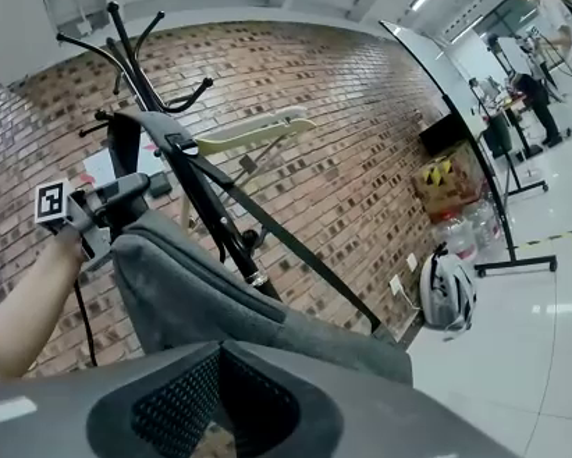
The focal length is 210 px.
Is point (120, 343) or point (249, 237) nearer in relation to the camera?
point (249, 237)

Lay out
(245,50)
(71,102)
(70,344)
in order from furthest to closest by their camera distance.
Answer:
1. (245,50)
2. (71,102)
3. (70,344)

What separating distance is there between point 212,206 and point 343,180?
0.96m

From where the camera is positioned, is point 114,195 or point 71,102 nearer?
point 114,195

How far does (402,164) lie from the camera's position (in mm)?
1536

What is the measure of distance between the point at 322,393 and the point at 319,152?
118.2 cm

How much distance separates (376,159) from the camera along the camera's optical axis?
137.9cm

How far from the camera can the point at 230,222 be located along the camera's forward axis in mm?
360

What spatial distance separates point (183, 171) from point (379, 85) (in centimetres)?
214.1

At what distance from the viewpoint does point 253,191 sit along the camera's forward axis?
0.90 metres

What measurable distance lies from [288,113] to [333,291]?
2.692ft

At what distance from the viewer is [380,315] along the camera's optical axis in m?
1.11

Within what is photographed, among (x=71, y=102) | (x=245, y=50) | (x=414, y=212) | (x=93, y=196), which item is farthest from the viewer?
(x=414, y=212)

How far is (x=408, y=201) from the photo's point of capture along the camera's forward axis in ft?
4.78

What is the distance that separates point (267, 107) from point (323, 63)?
837 mm

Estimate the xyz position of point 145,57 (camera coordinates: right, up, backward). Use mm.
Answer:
(-691, 970, -800)

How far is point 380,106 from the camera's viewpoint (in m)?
1.63

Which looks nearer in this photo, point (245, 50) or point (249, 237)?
point (249, 237)

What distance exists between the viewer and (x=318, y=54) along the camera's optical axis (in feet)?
4.76

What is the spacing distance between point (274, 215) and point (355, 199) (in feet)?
1.69

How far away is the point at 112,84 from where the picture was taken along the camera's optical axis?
68.8cm

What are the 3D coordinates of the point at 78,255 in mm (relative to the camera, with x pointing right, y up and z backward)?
(-316, -39, -222)

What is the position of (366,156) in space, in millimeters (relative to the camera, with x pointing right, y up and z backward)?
(521, 452, -1333)
